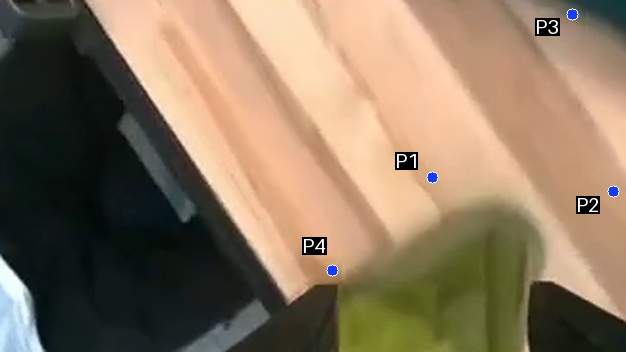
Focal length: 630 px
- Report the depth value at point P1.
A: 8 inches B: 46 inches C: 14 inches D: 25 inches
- C
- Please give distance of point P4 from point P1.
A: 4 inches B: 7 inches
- A
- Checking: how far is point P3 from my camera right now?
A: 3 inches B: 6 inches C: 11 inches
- C
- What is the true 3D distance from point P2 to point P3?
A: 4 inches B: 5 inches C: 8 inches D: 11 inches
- A
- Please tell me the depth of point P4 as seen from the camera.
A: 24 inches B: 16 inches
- B
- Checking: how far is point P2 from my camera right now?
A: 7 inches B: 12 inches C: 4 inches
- B
